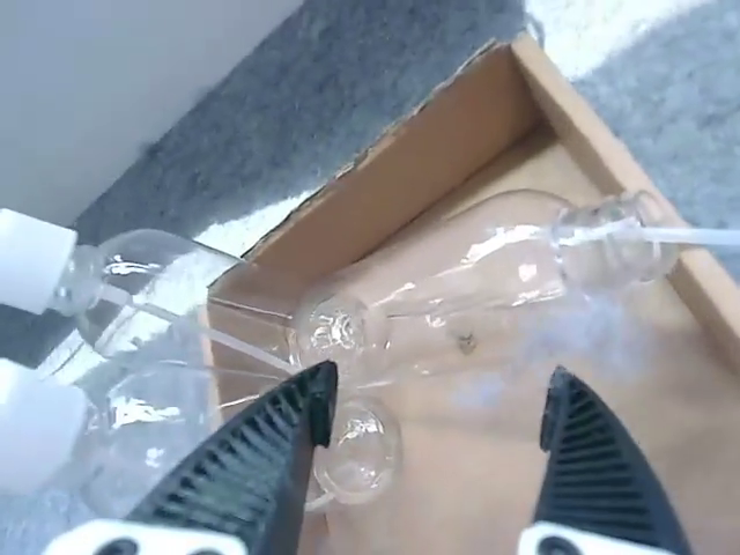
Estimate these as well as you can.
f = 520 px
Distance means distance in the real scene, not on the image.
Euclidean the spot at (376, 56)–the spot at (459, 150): 9.7 cm.
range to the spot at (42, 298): 12.9 cm.
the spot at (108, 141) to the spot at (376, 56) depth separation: 10.8 cm.
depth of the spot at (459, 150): 18.1 cm.
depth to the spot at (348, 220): 19.6 cm.
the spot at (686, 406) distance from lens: 13.5 cm.
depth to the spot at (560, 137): 17.3 cm.
